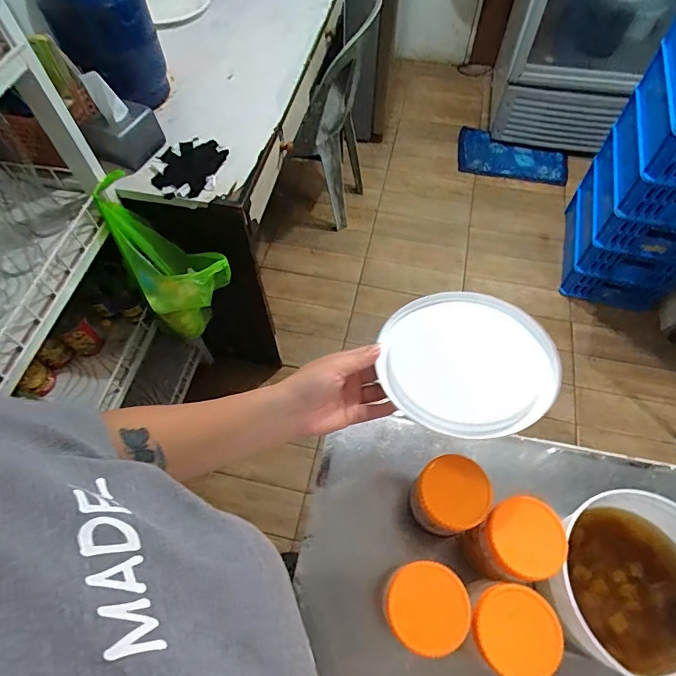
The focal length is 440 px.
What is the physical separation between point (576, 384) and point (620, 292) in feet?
1.30

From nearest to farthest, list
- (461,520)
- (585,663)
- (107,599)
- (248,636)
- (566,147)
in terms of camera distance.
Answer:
(107,599) < (248,636) < (461,520) < (585,663) < (566,147)

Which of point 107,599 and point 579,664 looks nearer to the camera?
point 107,599

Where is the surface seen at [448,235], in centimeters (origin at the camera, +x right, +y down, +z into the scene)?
(48.5, -45.0, 190.3)

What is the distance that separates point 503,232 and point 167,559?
1.95 metres

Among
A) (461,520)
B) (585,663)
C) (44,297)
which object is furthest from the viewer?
(44,297)

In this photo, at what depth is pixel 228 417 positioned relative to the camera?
1.336 feet

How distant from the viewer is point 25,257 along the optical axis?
0.82 metres

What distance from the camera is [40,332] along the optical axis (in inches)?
30.09

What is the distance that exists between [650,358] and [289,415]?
1630mm

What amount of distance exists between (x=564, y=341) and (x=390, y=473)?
4.344ft

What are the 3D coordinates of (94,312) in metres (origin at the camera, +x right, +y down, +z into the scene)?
(-0.596, -0.063, 1.068)

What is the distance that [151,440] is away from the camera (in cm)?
39.1

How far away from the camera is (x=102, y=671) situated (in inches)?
7.30

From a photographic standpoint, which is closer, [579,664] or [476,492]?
[476,492]

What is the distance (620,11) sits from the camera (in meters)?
1.75

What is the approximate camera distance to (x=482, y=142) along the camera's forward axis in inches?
84.17

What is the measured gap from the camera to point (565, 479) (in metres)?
0.58

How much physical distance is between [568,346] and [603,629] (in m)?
1.32

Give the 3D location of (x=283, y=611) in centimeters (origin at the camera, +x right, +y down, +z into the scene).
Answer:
(-3.3, 16.3, 25.9)

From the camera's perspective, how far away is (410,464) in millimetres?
576

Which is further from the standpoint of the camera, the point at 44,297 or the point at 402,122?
the point at 402,122

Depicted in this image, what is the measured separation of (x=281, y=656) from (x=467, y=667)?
36.5cm
